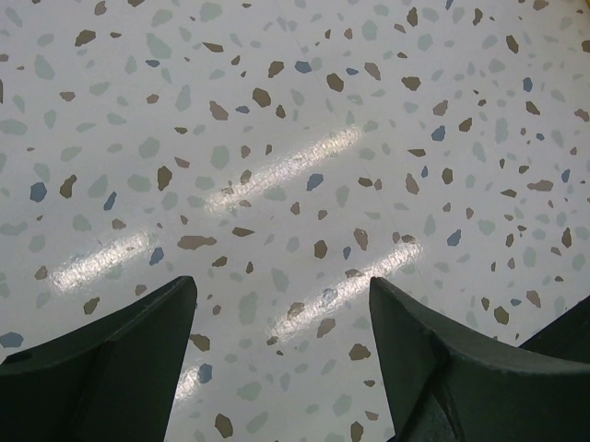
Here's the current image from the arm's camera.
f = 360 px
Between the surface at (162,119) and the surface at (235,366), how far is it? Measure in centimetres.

21.6 centimetres.

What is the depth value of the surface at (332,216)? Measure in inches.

12.7 inches.

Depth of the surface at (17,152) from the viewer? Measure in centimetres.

28.0 centimetres.

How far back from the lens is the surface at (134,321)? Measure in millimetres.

94 millimetres.

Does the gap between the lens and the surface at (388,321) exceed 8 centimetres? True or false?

True.

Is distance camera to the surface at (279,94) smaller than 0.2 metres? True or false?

False.

